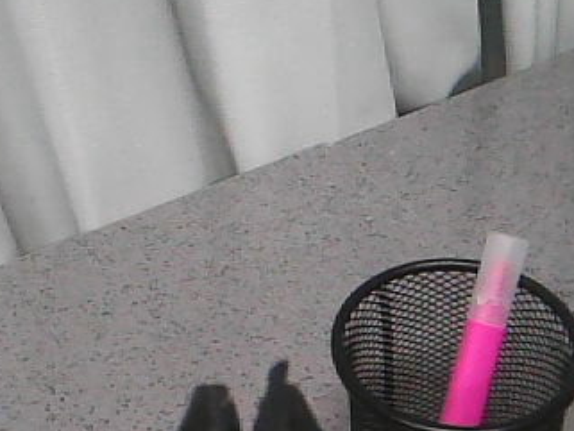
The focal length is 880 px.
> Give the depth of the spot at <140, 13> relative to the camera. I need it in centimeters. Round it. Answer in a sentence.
From where the picture was taken, the spot at <140, 13> is about 51 centimeters away.
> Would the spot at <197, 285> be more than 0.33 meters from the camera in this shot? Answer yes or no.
yes
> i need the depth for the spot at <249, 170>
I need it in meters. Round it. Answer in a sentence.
The spot at <249, 170> appears at a camera distance of 0.60 meters.
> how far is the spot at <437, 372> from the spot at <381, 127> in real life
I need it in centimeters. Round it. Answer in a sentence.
The straight-line distance between the spot at <381, 127> and the spot at <437, 372> is 27 centimeters.
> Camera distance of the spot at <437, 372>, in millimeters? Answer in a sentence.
The spot at <437, 372> has a depth from the camera of 389 millimeters.
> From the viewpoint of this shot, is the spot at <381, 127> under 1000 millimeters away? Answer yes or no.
yes
